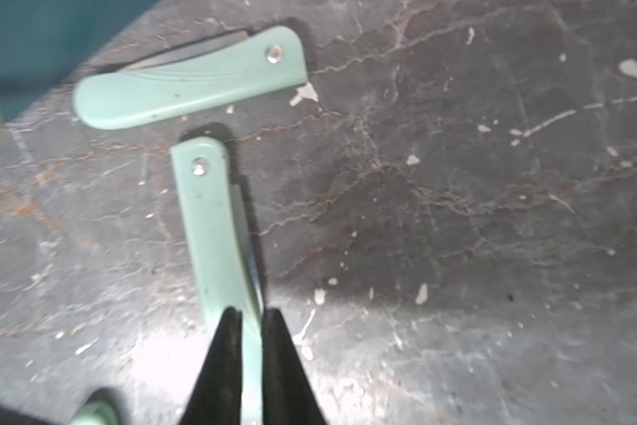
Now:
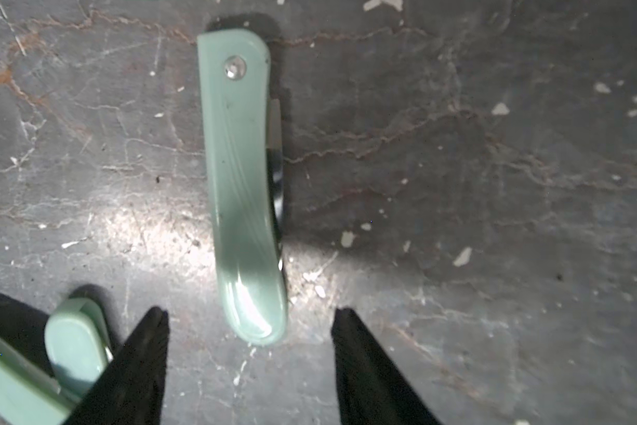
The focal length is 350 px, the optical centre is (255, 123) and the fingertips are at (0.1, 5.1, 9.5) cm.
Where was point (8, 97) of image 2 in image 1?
[32, 223]
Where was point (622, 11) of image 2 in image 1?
[476, 71]
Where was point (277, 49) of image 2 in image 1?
[232, 146]
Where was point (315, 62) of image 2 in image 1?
[263, 151]
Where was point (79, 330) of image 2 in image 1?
out of view
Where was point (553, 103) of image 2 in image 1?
[451, 147]
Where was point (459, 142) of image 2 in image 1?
[388, 192]
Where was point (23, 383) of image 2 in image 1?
out of view
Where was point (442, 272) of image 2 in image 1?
[409, 313]
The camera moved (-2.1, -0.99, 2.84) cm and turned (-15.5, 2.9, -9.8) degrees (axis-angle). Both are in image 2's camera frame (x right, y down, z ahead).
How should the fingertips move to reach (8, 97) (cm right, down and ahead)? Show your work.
Same point in image 1: (32, 223)
Lens distortion: small, but non-square pixels can throw off triangulation
Depth ≈ 12.6 cm
Right of the camera = (x − centre x) × depth ÷ focal length = (8 − 255) × 12.6 ÷ 350 = -8.9 cm
Down from the camera = (y − centre y) × depth ÷ focal length = (97 − 123) × 12.6 ÷ 350 = -0.9 cm
Offset = (right, down, depth) − fingertips = (-8.9, -0.9, 12.6) − (0.1, 5.1, 9.5) = (-9.0, -6.0, 3.1) cm
Would the fingertips close on that exact spot? no
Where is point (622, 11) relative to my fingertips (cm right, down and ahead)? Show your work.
Same point in image 1: (476, 71)
Lens distortion: small
Corrected for the turn = (476, 71) rotated by (15.5, -2.9, 9.8) degrees = (479, 11)
Shift in x = 479 − 622 = -143 px
Pixels from centre = 479 − 255 = 224 px
Depth = (focal length × move right − pixels from centre × move ahead) ÷ shift = (350 × (-2.1) − 224 × 2.84) ÷ (-143) = (-735 − 636.16) ÷ (-143) = -1371.16 ÷ (-143) = 9.6 cm
Right of the camera ≈ 10.1 cm
Down from the camera ≈ -2.9 cm
Offset = (right, down, depth) − fingertips = (10.1, -2.9, 9.6) − (0.1, 5.1, 9.5) = (10.0, -8.0, 0.1) cm
Would the fingertips close on that exact spot? no
